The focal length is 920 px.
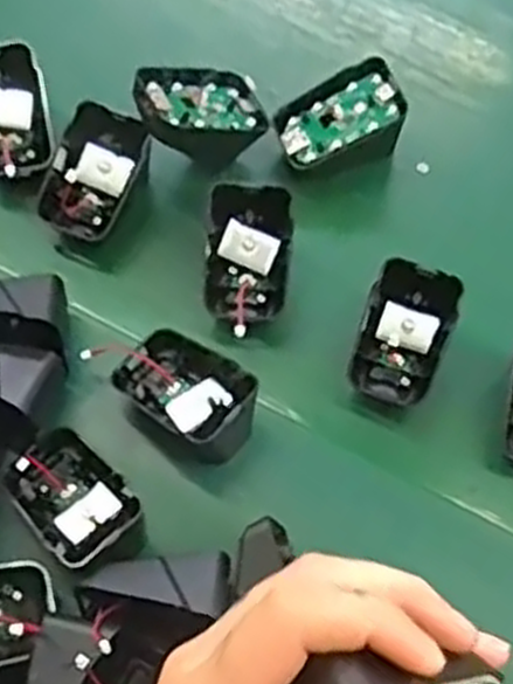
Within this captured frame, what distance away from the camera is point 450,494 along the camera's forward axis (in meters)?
0.46

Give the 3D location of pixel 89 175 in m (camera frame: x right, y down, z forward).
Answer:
(-0.088, -0.086, 0.517)

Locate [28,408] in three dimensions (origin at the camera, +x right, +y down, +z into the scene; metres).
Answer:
(-0.104, 0.032, 0.426)

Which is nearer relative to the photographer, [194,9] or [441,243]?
[441,243]

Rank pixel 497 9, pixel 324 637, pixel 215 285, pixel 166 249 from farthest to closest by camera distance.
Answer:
pixel 497 9, pixel 166 249, pixel 215 285, pixel 324 637

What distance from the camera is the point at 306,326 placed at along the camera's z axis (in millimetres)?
505

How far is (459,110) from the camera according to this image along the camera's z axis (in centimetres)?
56.5

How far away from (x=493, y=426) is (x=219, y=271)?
0.16 metres

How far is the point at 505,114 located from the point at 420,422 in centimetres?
20.5

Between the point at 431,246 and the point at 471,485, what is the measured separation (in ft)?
0.48

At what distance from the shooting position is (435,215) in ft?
1.77

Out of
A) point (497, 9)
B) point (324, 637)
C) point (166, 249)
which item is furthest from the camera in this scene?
point (497, 9)

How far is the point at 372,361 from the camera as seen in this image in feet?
1.55

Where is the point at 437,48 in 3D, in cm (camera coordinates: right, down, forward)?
(11.1, -17.5, 58.5)

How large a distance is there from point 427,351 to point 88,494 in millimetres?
183

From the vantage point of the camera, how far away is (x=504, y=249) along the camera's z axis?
20.92 inches

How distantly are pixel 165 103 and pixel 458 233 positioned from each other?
6.93 inches

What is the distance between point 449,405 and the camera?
0.48 m

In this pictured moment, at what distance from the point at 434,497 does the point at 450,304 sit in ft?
0.32

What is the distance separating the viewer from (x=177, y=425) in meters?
0.44

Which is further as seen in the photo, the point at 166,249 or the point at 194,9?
the point at 194,9

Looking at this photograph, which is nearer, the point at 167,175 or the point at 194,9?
the point at 167,175

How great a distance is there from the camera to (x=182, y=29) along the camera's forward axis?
0.61 metres
